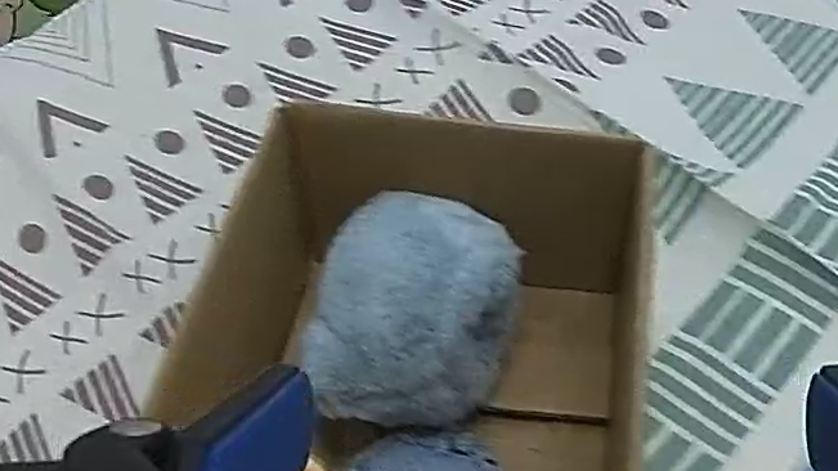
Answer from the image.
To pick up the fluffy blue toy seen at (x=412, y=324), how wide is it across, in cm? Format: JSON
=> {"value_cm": 7.5}
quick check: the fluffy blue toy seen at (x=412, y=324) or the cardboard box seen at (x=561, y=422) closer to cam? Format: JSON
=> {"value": "fluffy blue toy"}
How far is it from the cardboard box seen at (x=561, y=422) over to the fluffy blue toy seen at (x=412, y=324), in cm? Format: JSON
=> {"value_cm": 8.9}
